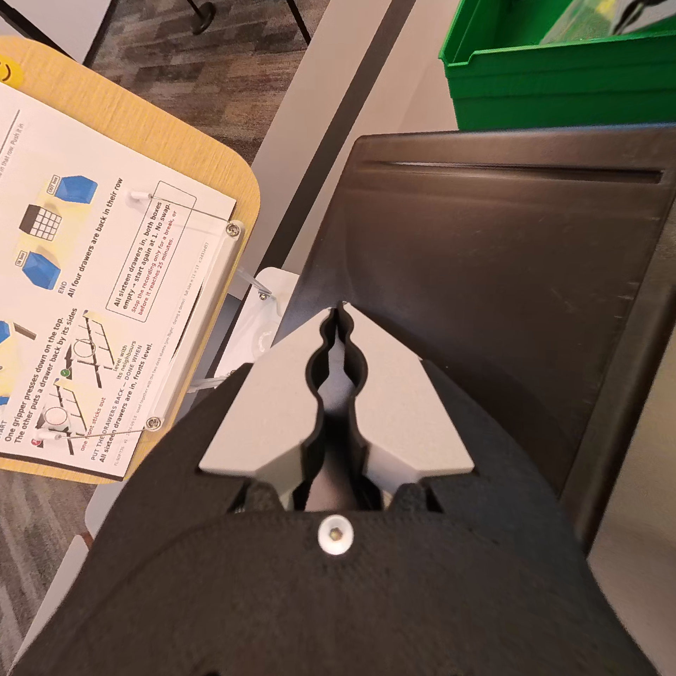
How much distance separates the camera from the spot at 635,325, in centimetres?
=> Around 9.6 cm.
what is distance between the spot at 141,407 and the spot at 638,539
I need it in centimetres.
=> Around 44.5 cm.
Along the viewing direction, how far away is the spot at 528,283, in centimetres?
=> Around 11.3 cm.
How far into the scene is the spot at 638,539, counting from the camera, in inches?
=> Around 9.3 in.
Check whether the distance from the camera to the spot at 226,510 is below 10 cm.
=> Yes.
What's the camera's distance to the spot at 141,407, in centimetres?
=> Around 26.4 cm.
